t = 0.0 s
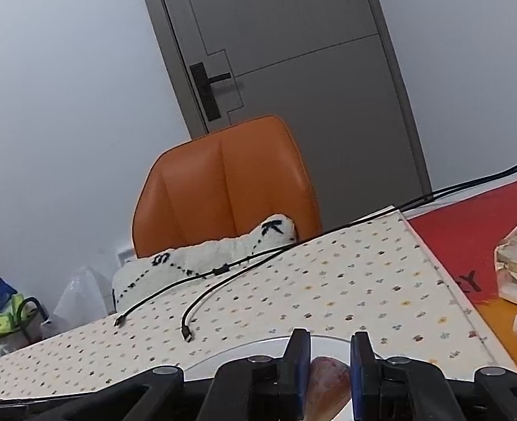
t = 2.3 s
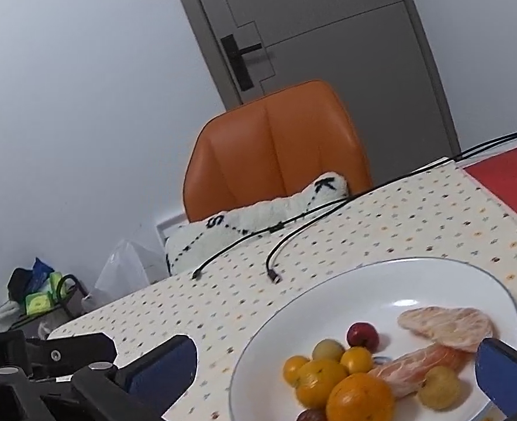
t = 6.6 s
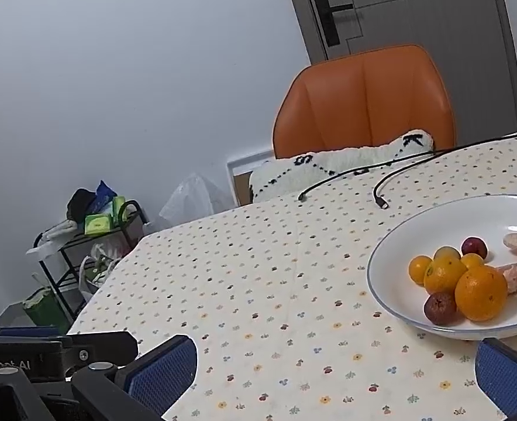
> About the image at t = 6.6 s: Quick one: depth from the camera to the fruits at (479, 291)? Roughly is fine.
0.3 m
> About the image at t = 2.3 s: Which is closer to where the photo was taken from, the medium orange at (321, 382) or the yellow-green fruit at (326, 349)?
The medium orange
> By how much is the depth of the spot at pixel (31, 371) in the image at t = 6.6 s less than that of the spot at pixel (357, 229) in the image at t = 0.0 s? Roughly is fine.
0.4 m
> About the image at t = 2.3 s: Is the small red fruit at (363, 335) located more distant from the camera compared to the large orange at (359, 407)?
Yes
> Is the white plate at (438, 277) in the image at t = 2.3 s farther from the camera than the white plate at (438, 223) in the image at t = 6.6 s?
No
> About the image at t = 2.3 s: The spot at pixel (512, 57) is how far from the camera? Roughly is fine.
1.0 m
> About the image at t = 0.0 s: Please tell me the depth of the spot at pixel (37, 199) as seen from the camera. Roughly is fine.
1.8 m
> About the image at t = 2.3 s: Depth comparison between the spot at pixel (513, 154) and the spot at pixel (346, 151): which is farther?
The spot at pixel (346, 151)
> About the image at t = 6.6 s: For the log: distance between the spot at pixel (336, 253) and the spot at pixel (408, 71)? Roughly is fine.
0.6 m
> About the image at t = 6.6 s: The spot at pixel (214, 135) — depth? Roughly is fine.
2.0 m
